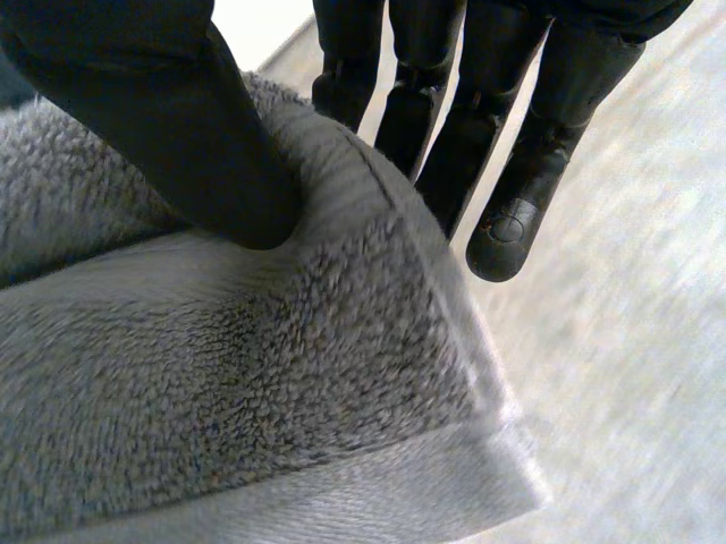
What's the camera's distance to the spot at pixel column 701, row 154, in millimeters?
603 mm
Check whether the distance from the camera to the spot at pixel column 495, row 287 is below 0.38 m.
no
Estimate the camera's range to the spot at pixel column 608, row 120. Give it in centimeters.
66.0 cm
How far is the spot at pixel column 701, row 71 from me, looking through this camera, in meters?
0.625 m
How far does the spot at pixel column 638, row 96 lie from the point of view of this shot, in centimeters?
65.1 cm
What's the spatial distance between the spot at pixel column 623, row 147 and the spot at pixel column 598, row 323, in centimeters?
26.0 cm
